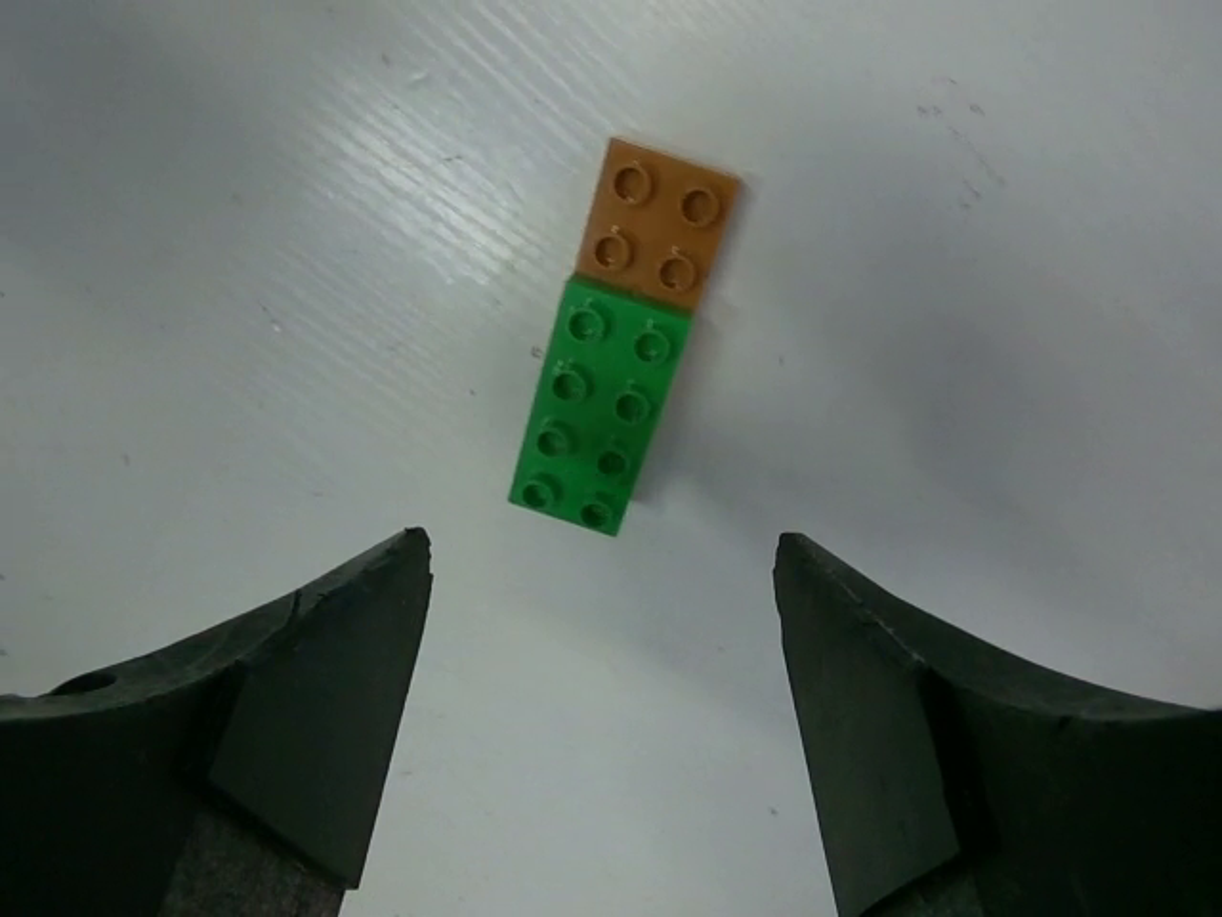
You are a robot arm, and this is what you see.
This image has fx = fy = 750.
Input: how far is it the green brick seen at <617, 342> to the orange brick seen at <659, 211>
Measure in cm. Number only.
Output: 3.2
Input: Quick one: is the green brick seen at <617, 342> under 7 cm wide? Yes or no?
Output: Yes.
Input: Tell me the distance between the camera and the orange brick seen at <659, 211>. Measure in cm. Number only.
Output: 17.5
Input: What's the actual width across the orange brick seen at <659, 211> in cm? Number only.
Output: 3.1
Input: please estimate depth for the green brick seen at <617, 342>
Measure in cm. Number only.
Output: 18.0
